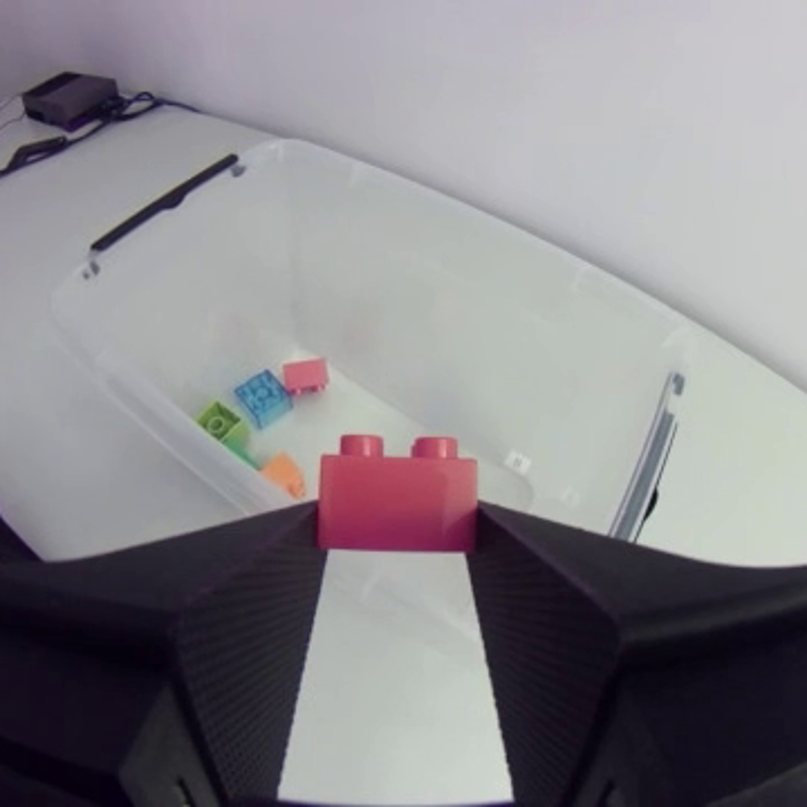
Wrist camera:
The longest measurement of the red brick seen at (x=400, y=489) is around 0.030 meters.
